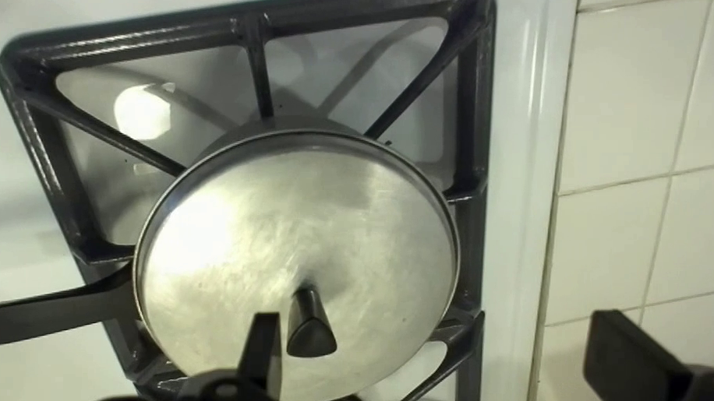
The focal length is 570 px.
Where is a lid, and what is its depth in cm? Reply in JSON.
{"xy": [294, 212], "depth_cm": 25.3}
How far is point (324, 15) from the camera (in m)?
0.301
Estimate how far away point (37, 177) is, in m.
0.327
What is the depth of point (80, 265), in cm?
35.5
